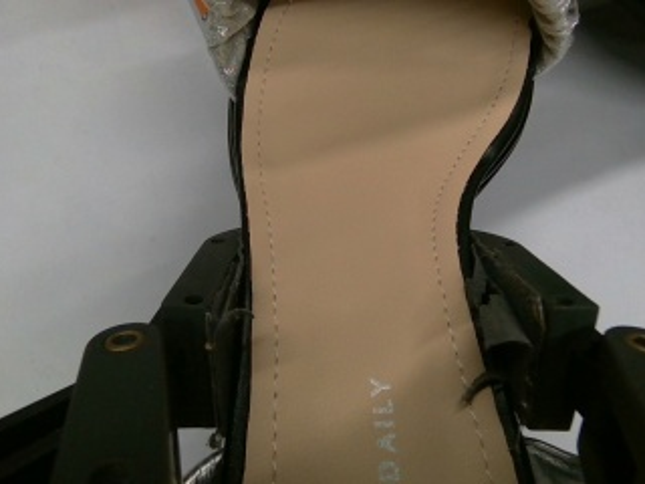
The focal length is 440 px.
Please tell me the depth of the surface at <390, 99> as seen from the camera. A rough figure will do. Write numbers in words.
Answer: ten centimetres
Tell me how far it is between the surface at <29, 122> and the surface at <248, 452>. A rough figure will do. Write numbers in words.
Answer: sixteen centimetres
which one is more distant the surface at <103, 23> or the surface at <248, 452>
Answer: the surface at <103, 23>
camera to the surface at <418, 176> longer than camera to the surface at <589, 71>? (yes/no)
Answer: no
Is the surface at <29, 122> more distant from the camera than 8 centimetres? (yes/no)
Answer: yes
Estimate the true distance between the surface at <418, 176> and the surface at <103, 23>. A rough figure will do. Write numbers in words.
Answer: seventeen centimetres
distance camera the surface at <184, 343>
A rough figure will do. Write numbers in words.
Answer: seven centimetres
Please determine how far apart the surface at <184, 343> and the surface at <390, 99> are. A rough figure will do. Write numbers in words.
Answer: seven centimetres
